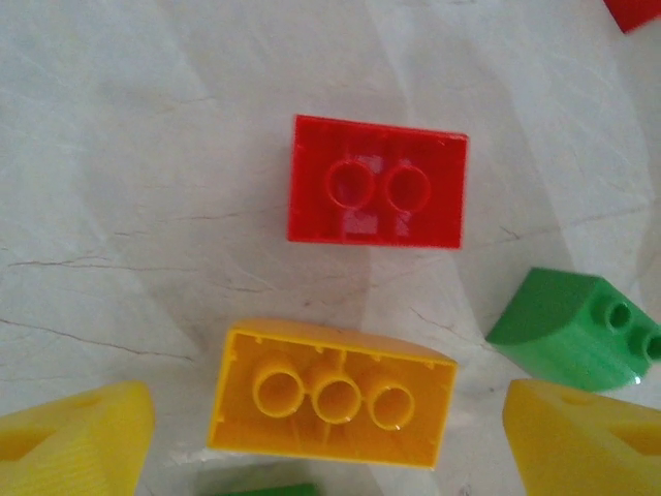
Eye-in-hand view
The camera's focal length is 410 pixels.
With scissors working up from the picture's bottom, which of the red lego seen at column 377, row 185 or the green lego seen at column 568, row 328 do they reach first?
The green lego
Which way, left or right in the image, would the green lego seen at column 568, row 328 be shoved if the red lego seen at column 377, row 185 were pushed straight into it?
Right
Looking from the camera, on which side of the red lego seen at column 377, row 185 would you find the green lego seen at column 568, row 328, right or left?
Right
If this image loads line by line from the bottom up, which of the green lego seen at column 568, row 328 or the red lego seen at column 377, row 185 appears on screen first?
The green lego
